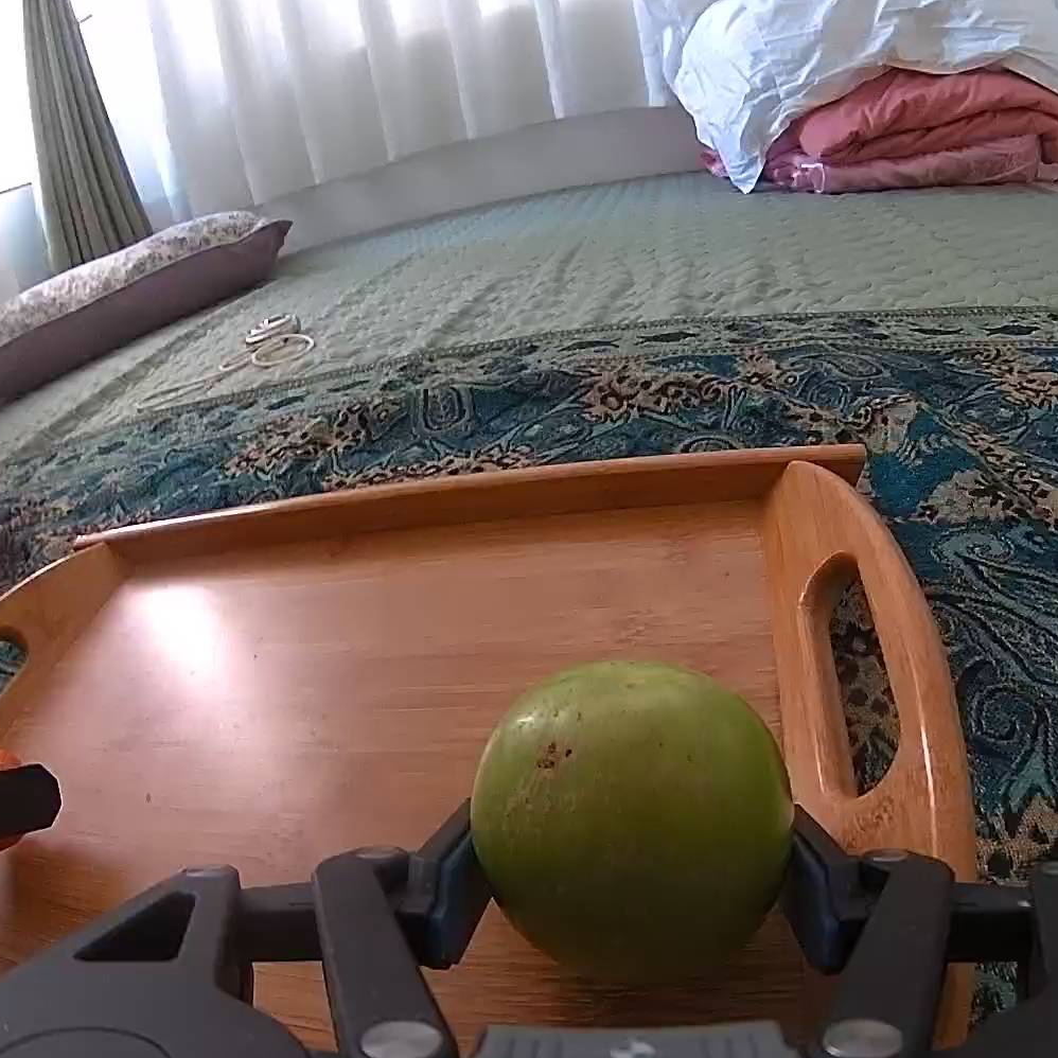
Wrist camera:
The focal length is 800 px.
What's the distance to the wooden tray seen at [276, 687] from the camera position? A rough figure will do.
It's about 24 centimetres away.
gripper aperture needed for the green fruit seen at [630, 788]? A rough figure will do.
I'd say 5 centimetres.
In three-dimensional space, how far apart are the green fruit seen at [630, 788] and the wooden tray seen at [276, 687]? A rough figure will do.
Around 18 centimetres.
